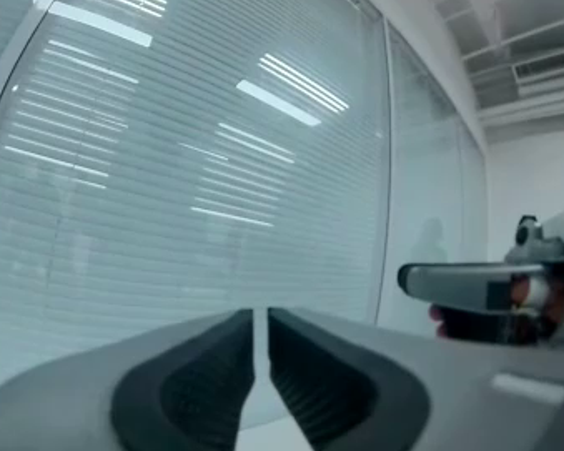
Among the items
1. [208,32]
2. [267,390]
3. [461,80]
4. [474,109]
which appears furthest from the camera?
[474,109]

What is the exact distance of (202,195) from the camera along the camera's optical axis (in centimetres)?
49.5

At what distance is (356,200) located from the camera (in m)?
0.832

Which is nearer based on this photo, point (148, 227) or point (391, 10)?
point (148, 227)

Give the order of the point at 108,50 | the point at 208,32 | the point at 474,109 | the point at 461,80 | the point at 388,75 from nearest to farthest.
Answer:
the point at 108,50 → the point at 208,32 → the point at 388,75 → the point at 461,80 → the point at 474,109

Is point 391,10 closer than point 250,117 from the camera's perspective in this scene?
No

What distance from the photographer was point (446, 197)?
1456 mm

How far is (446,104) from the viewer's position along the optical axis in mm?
1617

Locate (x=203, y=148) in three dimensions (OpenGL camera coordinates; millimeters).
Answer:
(-162, 159, -490)

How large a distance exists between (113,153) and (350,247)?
0.706 m

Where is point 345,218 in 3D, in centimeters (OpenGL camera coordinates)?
(19.9, 1.9, -79.4)

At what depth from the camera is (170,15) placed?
40.8 cm

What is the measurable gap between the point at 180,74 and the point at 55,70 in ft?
0.822

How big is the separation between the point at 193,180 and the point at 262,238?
21.3 centimetres

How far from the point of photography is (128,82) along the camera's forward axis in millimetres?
376

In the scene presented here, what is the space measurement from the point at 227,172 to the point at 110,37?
378mm

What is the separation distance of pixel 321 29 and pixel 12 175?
97.7 cm

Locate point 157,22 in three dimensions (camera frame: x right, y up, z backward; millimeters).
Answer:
(-261, 436, -392)

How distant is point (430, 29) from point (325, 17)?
149.1 centimetres

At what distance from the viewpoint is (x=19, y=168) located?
272 millimetres

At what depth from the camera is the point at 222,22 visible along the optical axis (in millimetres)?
491

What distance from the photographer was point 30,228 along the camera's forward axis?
294mm

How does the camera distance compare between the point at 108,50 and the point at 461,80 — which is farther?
the point at 461,80
